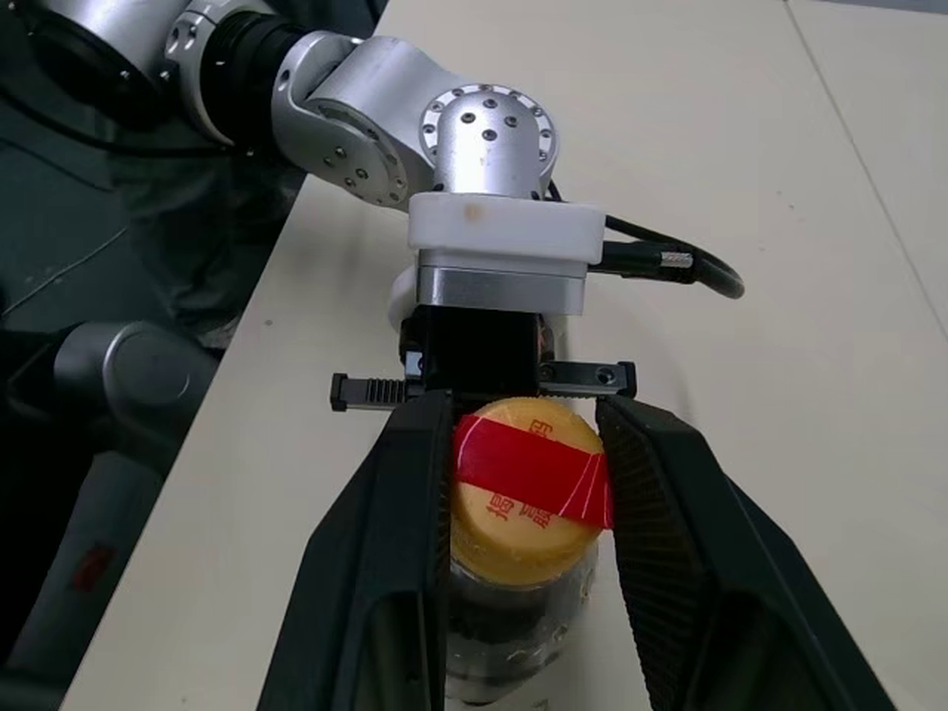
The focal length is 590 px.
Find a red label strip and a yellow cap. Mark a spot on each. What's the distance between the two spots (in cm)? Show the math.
Red label strip: at (505, 459), depth: about 8.9 cm
Yellow cap: at (519, 544), depth: about 8.6 cm
Gap across the image: about 1.2 cm
Depth gap = 8.9 - 8.6 = 0.3 cm
Total distance = sqrt(gap across the image^2 + depth gap^2) = sqrt(1.2^2 + 0.3^2) = 1.2 cm
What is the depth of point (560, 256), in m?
0.14
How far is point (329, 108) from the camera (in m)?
0.22
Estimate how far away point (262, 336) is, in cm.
30.5
